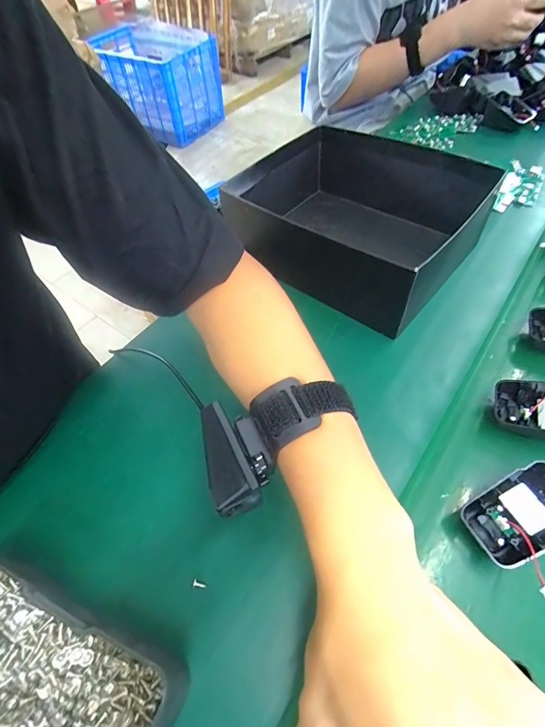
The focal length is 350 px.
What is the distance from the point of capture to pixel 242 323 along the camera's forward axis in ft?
0.735

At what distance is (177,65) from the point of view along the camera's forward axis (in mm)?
1970

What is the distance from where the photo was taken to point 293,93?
226.0 cm

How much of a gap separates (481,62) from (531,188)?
397 mm

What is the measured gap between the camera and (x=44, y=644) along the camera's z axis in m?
0.192

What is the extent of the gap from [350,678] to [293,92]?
282.6cm

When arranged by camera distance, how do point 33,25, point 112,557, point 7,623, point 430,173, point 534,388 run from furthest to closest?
point 430,173, point 534,388, point 112,557, point 7,623, point 33,25

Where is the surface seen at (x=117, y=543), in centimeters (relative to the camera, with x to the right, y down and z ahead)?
(-11.4, 13.3, 25.8)

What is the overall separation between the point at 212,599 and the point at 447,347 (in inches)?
11.25

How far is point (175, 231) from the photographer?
0.227m

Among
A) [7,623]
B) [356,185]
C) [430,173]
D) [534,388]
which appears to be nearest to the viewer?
[7,623]

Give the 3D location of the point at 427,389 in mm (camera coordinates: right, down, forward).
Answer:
(137, 23, 311)

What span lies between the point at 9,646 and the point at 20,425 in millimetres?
144

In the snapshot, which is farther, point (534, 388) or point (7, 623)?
point (534, 388)

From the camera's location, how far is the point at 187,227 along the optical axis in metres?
0.231

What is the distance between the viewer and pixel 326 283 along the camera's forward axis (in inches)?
13.83

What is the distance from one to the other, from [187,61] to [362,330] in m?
2.292

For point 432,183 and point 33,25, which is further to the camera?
point 432,183

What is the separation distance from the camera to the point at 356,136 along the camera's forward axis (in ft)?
1.436

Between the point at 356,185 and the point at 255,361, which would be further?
the point at 356,185

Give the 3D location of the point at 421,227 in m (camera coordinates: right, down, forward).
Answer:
(0.188, -0.170, 0.441)

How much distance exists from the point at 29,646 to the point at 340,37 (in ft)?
2.814

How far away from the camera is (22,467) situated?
297 mm
